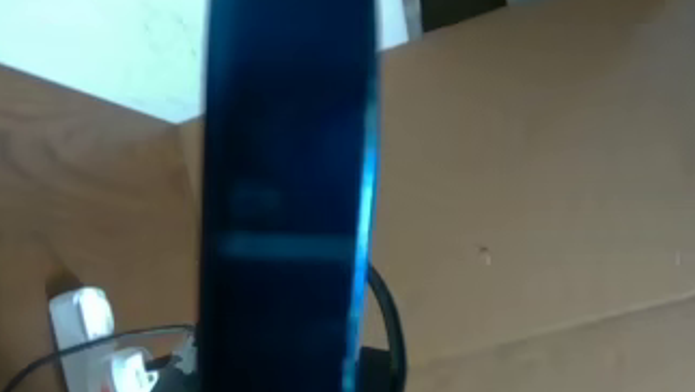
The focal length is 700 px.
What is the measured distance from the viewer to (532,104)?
904 millimetres

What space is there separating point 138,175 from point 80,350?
311 millimetres

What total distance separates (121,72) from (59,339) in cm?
29.5

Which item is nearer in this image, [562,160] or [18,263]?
[18,263]

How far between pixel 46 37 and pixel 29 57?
0.123 ft

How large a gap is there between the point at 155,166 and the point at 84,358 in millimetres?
381

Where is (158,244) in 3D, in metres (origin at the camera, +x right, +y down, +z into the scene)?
(-0.227, 0.058, 0.823)

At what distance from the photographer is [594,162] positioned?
35.21 inches

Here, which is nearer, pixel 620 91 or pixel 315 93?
pixel 315 93

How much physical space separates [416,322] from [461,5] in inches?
16.33

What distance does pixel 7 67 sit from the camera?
23.09 inches

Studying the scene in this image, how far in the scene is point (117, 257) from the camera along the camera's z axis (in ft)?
2.30

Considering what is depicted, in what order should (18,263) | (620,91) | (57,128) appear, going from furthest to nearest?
(620,91) > (57,128) > (18,263)

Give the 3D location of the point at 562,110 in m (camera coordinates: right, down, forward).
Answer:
(0.262, -0.107, 0.899)

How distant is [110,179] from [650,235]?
0.63 metres

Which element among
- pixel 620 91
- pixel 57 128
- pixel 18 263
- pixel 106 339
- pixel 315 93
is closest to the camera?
pixel 315 93

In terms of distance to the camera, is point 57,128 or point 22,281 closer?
point 22,281

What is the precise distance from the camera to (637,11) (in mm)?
890

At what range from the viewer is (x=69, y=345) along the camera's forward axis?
550 millimetres

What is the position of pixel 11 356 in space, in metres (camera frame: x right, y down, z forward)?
(-0.244, 0.117, 0.491)

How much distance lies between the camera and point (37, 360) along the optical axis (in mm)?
519

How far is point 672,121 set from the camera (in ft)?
2.90

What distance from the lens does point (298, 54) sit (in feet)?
0.17
